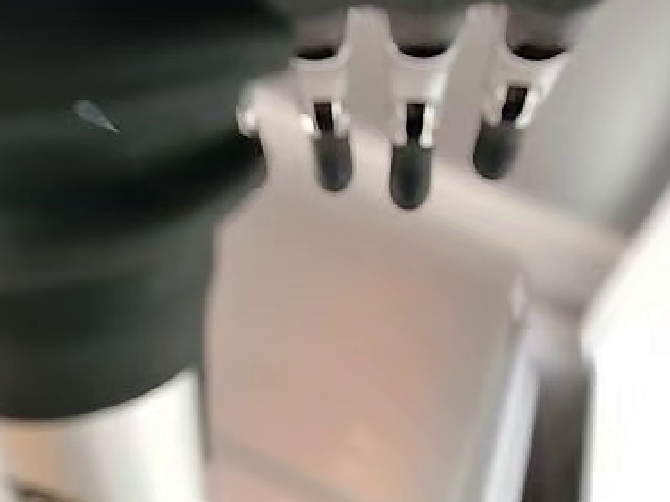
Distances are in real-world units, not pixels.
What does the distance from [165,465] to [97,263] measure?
0.048 m

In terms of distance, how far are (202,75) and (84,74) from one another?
1.3 cm

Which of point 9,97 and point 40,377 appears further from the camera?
point 40,377

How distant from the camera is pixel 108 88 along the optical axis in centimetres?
6.5

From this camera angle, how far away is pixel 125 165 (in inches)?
2.90

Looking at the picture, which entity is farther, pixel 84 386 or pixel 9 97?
pixel 84 386

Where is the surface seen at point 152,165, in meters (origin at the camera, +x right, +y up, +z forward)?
(-0.023, 0.011, 0.075)

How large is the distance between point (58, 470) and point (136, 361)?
29 mm

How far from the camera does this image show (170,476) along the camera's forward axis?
4.23 inches

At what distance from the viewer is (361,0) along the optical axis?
0.079m

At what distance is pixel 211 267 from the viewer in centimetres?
9.4

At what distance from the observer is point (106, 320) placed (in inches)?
3.32

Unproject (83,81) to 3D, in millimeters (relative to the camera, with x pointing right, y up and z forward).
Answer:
(-27, 18, 64)

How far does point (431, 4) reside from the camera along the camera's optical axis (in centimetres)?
8.1

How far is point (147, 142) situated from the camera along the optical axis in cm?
7.3

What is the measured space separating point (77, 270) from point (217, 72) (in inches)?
1.31

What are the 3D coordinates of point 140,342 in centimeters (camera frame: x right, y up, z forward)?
(-3.1, -1.5, 8.9)

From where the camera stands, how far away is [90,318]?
8.4 cm

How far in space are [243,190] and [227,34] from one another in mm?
22

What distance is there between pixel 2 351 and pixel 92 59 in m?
0.048
